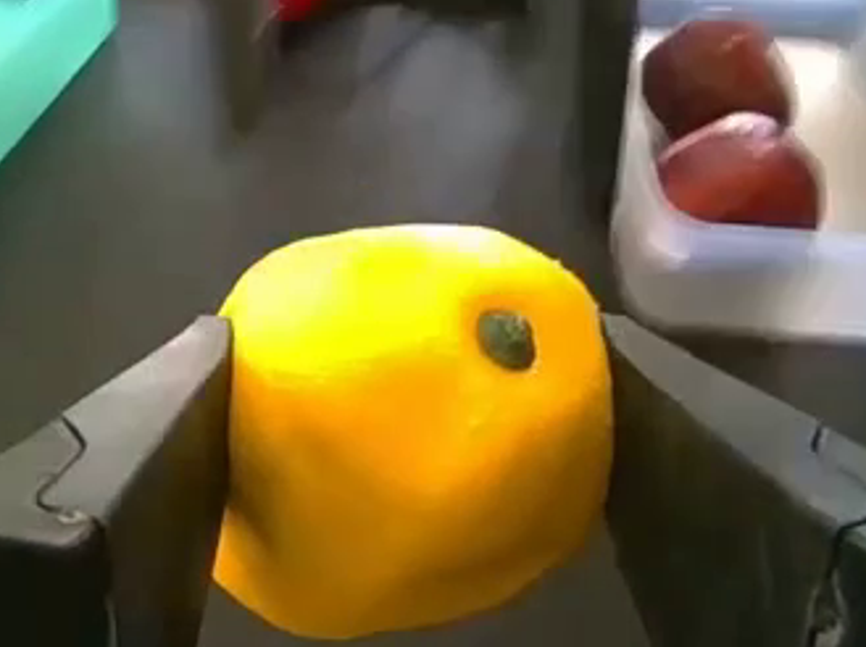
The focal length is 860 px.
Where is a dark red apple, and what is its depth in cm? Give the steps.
Pixel: (738, 172)
Edges: (659, 163), (816, 173)
Span in the image = √((816 − 659)² + (173 − 163)²) = 157 px
Real span ≈ 6.1 cm
Distance from the camera = focal length × real span ÷ span in the image = 860 × 6.1 ÷ 157 = 33.4 cm
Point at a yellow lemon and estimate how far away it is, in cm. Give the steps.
Pixel: (422, 374)
Edges: (232, 432), (611, 432)
Span in the image = 611 − 232 = 379 px
Real span ≈ 4.2 cm
Distance from the camera = focal length × real span ÷ span in the image = 860 × 4.2 ÷ 379 = 9.5 cm
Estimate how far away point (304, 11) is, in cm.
51.7
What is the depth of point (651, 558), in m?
0.089
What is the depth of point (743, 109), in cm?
39.6
